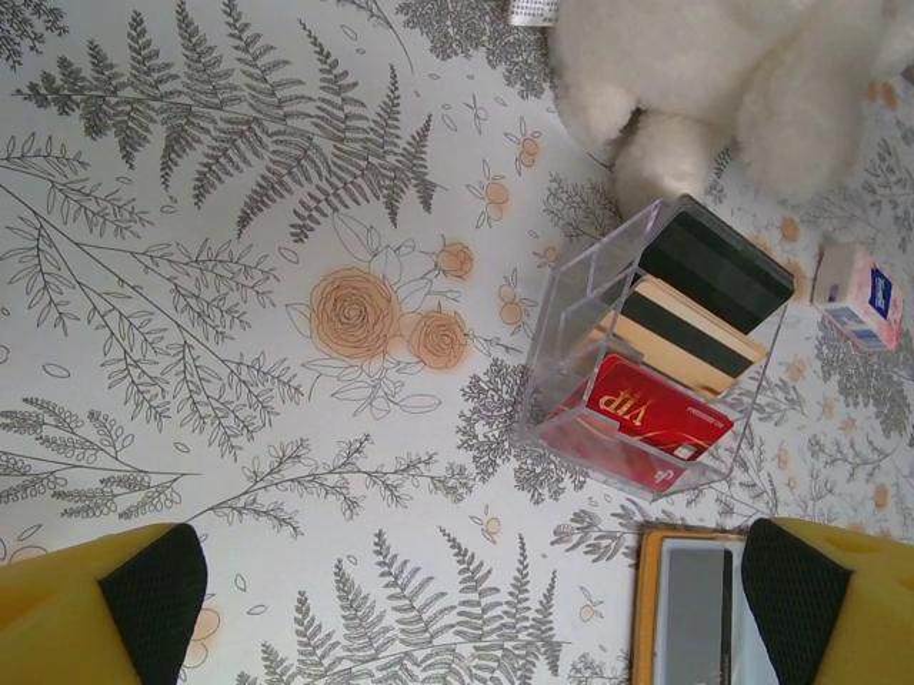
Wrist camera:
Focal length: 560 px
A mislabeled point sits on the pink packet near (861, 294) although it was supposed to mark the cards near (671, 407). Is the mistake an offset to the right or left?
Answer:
right
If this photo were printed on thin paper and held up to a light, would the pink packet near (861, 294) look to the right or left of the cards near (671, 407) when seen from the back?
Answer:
left
